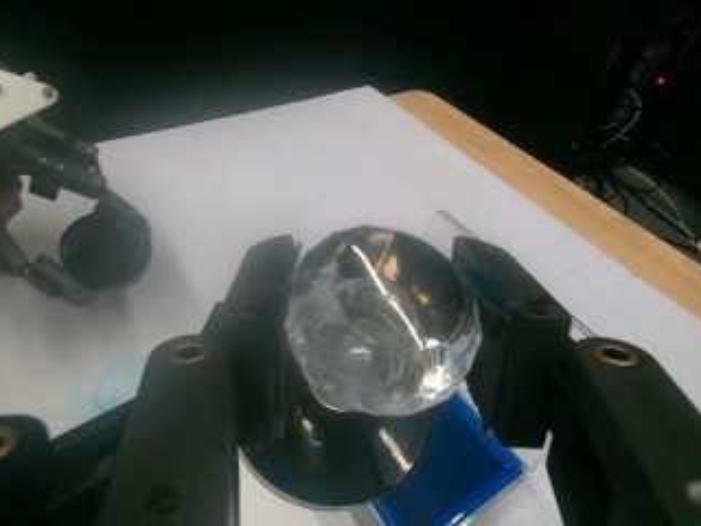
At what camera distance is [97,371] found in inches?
11.68

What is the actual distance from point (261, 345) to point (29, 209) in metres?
0.423

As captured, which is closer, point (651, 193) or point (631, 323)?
point (631, 323)

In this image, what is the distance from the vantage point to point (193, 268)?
0.368m

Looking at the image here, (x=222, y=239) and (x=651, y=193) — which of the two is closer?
(x=222, y=239)

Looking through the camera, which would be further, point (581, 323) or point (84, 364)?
point (581, 323)

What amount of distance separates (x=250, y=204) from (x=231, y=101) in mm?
455

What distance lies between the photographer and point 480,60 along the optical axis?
1.450 meters

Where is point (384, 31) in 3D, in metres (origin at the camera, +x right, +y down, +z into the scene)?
(0.077, -0.526, 1.082)

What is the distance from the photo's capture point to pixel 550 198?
514 mm

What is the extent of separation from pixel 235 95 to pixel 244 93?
0.020 meters

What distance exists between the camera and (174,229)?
39.9 cm

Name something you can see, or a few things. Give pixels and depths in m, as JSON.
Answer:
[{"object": "round stamp", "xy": [380, 318], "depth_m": 0.084}]

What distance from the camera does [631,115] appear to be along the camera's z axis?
1728 millimetres

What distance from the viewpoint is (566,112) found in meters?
1.510

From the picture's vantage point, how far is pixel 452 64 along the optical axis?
138.9 centimetres

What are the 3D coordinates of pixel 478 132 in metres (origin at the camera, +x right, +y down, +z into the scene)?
(0.161, -0.165, 0.607)

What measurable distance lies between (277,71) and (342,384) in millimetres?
881
